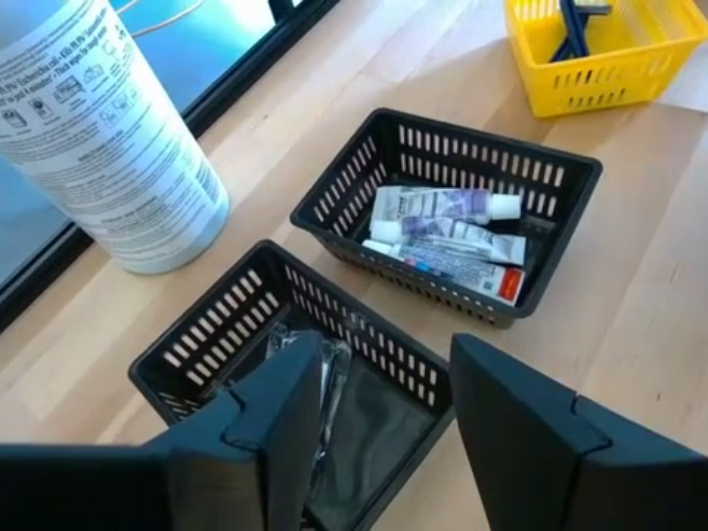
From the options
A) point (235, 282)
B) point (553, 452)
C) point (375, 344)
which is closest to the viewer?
point (553, 452)

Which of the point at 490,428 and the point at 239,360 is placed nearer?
the point at 490,428

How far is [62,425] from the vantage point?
0.31m

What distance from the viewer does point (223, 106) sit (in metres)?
0.47

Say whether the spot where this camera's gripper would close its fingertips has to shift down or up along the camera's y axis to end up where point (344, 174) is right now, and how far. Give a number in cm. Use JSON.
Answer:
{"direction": "up", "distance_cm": 8.3}

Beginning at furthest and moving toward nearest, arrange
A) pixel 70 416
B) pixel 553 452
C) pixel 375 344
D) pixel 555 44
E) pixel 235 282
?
pixel 555 44 → pixel 70 416 → pixel 235 282 → pixel 375 344 → pixel 553 452

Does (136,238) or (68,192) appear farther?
(136,238)

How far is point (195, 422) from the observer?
0.213ft

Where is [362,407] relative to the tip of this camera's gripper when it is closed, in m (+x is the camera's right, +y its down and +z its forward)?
(-0.003, 0.062, 0.167)

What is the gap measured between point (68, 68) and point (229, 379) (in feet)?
0.65

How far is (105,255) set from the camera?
393 mm

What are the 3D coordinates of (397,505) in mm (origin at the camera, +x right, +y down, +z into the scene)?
(22, 125, 248)

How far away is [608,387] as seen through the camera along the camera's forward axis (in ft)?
0.85

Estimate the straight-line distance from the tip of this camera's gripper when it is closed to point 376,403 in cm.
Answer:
17.7

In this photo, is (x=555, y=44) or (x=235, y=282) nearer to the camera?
(x=235, y=282)

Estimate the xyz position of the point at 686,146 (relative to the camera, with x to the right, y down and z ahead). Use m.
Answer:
(0.230, -0.082, 0.335)

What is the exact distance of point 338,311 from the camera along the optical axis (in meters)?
0.28

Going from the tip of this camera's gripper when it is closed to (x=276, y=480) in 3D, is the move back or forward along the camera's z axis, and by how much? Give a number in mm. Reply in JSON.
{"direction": "back", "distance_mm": 44}

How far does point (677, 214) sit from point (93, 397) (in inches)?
15.92

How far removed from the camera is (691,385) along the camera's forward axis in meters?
0.25

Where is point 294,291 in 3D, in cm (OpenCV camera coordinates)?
(-3.8, 1.7, 30.4)

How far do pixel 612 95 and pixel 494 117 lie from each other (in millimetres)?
84

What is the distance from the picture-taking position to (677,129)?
0.34m

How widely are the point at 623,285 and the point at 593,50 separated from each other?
8.93 inches

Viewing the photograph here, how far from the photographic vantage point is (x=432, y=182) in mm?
355

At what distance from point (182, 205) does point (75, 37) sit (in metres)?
0.12

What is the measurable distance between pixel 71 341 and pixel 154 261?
0.285 ft
